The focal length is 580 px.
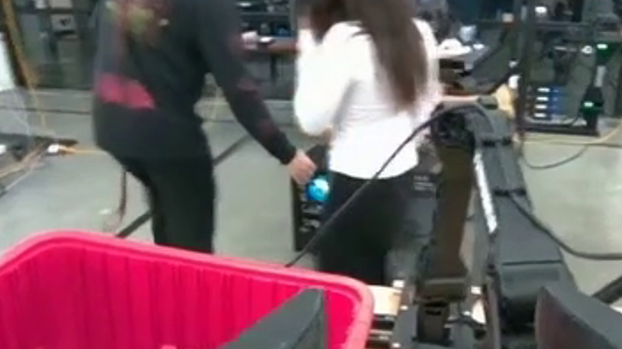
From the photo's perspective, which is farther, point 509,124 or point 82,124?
point 82,124

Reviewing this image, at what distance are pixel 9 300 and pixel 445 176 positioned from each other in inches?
21.11

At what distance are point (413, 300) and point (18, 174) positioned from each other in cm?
390.7

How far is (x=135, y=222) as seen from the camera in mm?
3452

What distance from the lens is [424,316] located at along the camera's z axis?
2.845ft

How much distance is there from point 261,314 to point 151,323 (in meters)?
0.155

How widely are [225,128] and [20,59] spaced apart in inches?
83.67

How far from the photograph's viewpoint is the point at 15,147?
4.596m

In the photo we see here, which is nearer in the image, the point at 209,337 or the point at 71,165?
the point at 209,337

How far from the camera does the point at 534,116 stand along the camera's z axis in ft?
7.659

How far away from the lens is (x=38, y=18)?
5.659m

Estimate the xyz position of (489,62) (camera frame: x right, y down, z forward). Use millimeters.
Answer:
(839, -522, 2635)

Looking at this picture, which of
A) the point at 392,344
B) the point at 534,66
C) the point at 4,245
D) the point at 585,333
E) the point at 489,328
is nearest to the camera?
the point at 585,333

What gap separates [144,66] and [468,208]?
1245mm

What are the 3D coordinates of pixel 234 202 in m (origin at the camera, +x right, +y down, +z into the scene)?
(-0.466, 0.184, 3.701)

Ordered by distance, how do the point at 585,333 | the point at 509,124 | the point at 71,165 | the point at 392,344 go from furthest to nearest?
the point at 71,165 → the point at 392,344 → the point at 509,124 → the point at 585,333

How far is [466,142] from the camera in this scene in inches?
24.92

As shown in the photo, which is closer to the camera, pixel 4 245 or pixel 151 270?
pixel 151 270

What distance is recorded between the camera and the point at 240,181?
13.261 ft

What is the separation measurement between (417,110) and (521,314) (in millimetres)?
1119

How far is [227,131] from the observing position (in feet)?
16.987

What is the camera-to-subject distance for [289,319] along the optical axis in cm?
8.8

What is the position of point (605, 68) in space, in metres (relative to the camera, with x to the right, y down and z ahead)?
(1.052, -0.384, 1.960)
